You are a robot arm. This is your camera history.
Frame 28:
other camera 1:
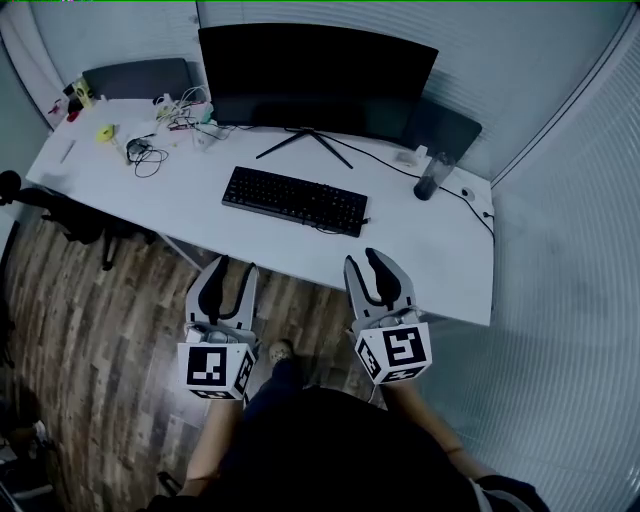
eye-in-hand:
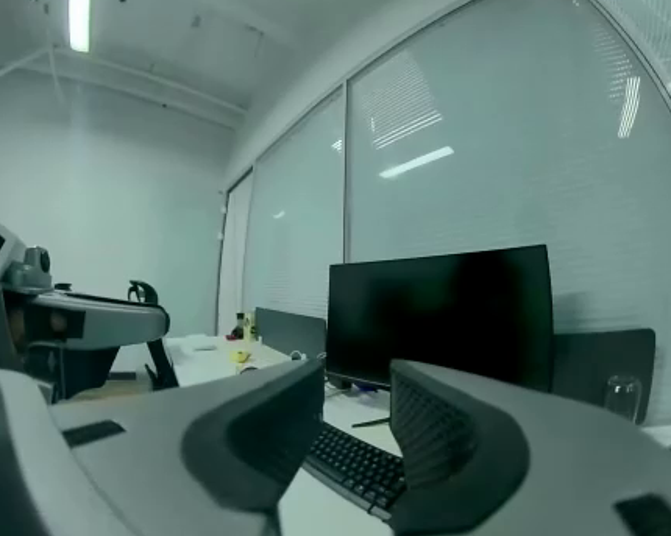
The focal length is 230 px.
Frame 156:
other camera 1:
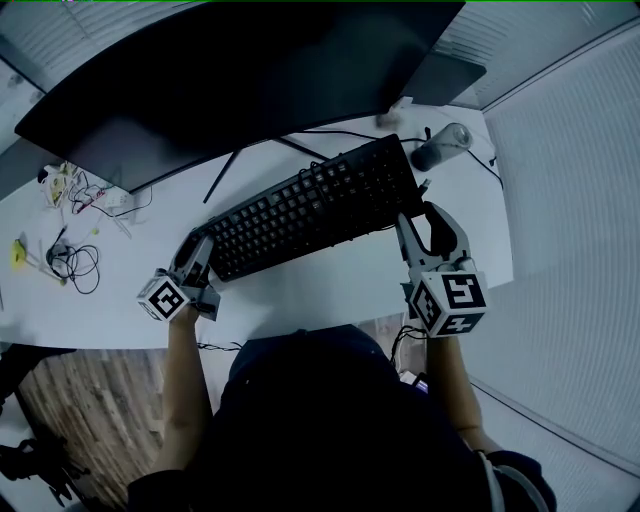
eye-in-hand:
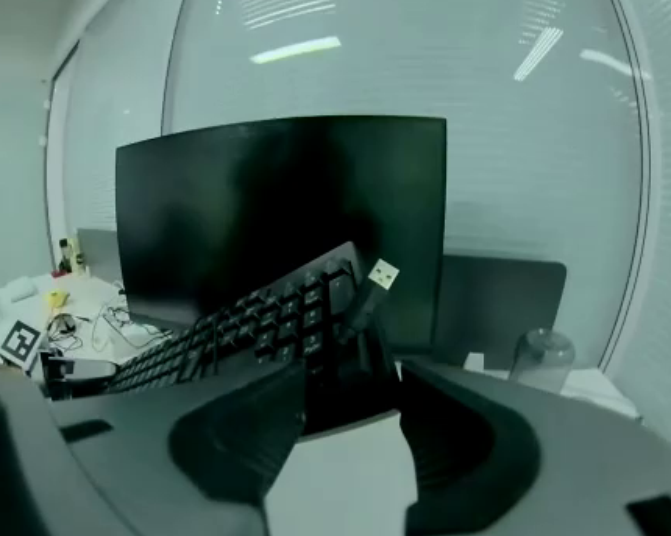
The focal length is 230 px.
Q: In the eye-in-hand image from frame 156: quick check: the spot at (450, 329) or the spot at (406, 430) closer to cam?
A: The nearer to the camera, of the spot at (450, 329) and the spot at (406, 430), is the spot at (406, 430).
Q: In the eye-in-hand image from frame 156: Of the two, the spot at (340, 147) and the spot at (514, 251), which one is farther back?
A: Between the spot at (340, 147) and the spot at (514, 251), the object deeper in the scene is the spot at (514, 251).
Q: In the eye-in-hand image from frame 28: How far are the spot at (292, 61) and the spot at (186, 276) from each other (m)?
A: The 3D distance between the spot at (292, 61) and the spot at (186, 276) comes to 2.69 meters.
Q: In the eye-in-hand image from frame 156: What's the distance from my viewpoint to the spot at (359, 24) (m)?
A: The spot at (359, 24) has a depth from the camera of 0.35 meters.
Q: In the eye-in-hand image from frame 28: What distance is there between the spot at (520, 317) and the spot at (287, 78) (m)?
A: Taking depth into account, the spot at (520, 317) and the spot at (287, 78) are 2.60 meters apart.
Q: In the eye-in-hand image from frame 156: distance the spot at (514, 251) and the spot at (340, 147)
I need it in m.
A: The vector from the spot at (514, 251) to the spot at (340, 147) has a length of 0.38 meters.
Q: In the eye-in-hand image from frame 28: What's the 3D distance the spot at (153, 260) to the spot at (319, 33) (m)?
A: The segment joining the spot at (153, 260) and the spot at (319, 33) has a length of 2.97 meters.
